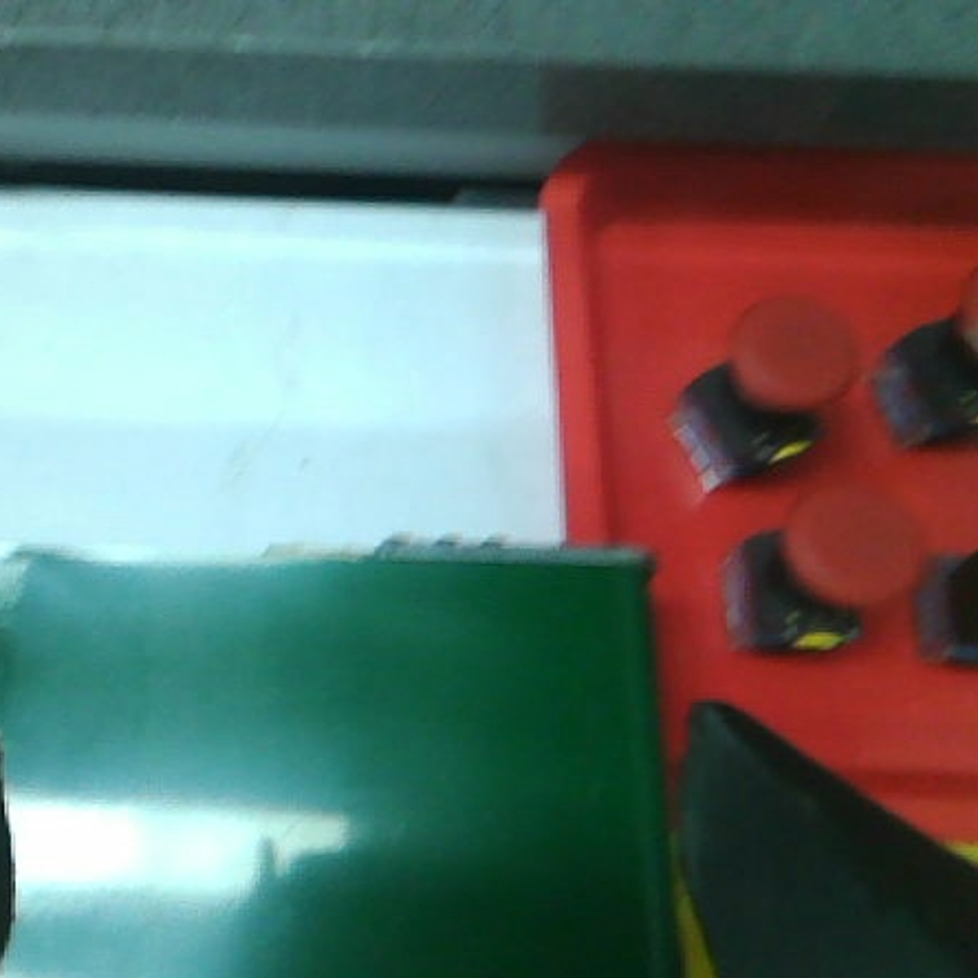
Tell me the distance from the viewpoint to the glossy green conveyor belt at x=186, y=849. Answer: around 28.5 cm
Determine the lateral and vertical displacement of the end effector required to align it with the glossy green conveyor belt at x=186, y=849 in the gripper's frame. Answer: left: 4.2 cm, down: 11.4 cm
